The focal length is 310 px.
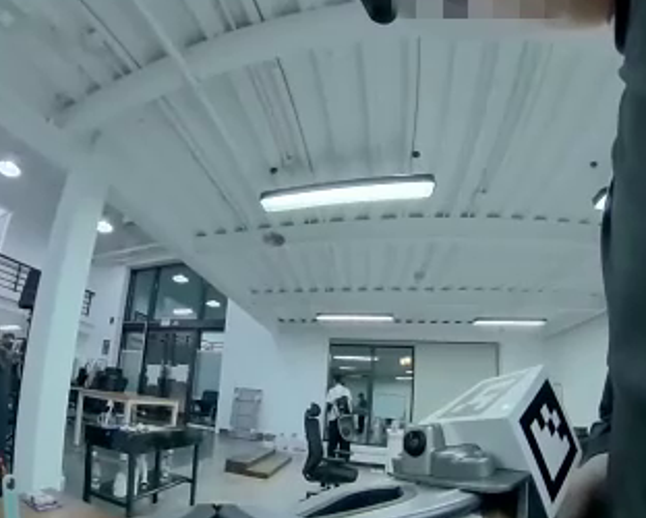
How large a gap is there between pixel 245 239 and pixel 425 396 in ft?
12.760

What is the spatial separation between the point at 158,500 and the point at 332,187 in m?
3.173

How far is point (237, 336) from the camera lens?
5.711m

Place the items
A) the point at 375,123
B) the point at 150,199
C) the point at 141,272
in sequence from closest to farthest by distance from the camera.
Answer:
the point at 375,123, the point at 150,199, the point at 141,272

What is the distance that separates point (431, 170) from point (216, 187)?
1.723 meters

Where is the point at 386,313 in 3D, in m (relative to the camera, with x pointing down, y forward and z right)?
(0.841, 5.146, 1.020)

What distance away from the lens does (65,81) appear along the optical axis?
1464 millimetres

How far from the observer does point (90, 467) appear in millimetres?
1434

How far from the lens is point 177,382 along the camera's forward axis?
5.179 meters

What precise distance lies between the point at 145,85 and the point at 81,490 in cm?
299.8

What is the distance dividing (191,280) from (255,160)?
14.309 feet

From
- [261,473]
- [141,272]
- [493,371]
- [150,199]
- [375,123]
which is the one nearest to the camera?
[375,123]

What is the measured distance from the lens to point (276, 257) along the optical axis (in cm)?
395.4

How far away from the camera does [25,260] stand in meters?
5.554

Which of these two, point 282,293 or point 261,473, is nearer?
point 261,473

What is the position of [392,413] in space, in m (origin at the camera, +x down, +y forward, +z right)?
(2.480, 4.984, 1.289)

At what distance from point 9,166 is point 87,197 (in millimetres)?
4707

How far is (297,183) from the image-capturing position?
2.669 m

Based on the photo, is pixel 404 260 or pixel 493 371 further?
pixel 493 371

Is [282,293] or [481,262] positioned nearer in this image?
[481,262]

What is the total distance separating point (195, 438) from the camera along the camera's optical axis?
7.255 ft

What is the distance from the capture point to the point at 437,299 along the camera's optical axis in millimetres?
4709

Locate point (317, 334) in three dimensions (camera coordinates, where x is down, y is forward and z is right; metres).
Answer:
(1.339, 5.632, -0.060)
